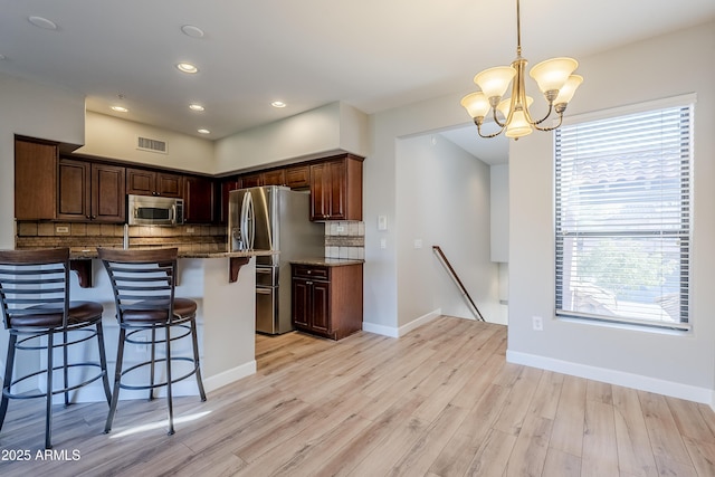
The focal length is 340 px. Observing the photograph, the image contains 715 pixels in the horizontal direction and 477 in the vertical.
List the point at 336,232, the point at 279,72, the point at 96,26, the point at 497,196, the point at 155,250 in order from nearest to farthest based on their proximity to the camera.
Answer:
the point at 155,250 < the point at 96,26 < the point at 279,72 < the point at 336,232 < the point at 497,196

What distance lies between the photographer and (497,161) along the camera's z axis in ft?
22.9

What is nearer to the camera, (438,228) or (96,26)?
(96,26)

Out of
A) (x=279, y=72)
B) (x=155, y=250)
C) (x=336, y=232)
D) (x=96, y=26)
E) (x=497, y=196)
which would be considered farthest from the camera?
(x=497, y=196)

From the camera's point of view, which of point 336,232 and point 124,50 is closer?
point 124,50

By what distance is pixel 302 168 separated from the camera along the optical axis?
177 inches

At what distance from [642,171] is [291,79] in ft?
10.4

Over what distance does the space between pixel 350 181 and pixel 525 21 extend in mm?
2301

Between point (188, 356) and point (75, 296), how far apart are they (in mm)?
936

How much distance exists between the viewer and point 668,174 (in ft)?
8.55

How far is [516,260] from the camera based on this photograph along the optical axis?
3.19 m

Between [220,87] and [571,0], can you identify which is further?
[220,87]

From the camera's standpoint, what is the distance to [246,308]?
2895 mm

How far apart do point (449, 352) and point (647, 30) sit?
3131 mm

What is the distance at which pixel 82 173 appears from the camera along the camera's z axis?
4.21m

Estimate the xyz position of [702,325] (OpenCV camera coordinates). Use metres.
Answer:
(2.49, 0.63, 2.42)

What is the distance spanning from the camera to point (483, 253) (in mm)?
7062

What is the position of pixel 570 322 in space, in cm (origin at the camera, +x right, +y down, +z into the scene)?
(186, 73, 294)

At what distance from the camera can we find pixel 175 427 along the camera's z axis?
2127 mm

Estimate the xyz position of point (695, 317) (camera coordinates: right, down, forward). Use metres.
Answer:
(2.46, 0.58, 2.44)

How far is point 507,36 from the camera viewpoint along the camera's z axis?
255 centimetres

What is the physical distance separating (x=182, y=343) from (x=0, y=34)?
269 centimetres

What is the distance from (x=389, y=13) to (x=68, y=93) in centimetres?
347
